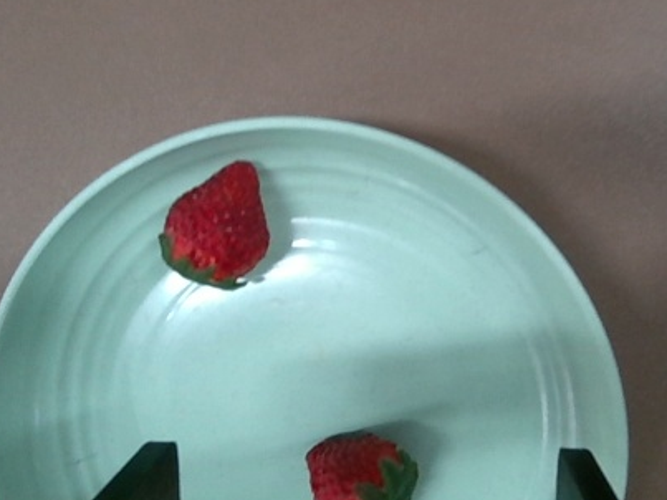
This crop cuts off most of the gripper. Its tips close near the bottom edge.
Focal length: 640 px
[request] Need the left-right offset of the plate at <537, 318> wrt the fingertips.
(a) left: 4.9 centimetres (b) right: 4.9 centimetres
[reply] b
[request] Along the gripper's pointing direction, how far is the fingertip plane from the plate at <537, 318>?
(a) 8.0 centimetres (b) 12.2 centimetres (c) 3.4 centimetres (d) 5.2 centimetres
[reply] c
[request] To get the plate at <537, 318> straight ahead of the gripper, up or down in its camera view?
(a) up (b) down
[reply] a
